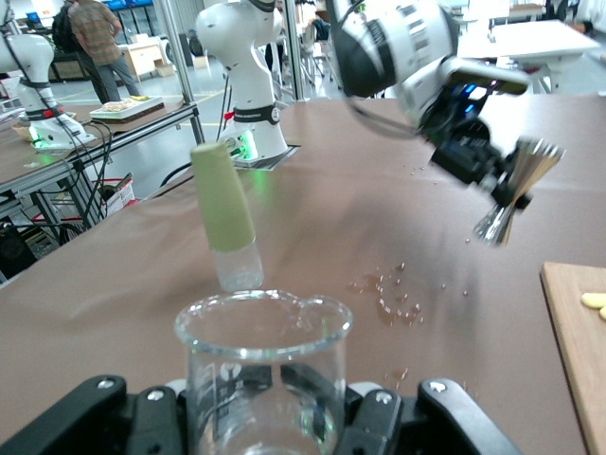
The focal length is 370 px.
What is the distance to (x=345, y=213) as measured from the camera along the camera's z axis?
0.753 m

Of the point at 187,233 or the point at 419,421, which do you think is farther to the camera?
the point at 187,233

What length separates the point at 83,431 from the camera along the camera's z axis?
9.0 centimetres

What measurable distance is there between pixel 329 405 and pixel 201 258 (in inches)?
23.49

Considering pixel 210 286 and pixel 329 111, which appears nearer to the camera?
pixel 210 286

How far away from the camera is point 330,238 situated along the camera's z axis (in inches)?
26.89

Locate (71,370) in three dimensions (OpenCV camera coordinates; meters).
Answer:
(-0.311, 0.187, 0.482)

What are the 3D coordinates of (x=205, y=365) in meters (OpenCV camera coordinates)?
(-0.030, 0.041, 0.110)

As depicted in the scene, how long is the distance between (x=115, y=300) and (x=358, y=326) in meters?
0.394

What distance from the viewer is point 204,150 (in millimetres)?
463

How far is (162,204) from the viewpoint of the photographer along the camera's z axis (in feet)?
2.901

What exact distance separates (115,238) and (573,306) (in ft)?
2.638

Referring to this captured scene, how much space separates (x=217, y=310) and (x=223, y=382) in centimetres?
4.4

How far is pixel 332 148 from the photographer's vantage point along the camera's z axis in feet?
3.580

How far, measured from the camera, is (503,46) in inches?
94.86

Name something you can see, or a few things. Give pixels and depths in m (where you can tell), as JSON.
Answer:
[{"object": "bottle", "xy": [228, 218], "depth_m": 0.509}, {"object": "jigger", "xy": [528, 168], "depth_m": 0.402}, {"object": "beaker", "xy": [260, 380]}]

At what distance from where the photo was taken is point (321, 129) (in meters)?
1.260

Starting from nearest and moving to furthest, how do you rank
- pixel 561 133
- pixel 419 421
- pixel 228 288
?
1. pixel 419 421
2. pixel 228 288
3. pixel 561 133
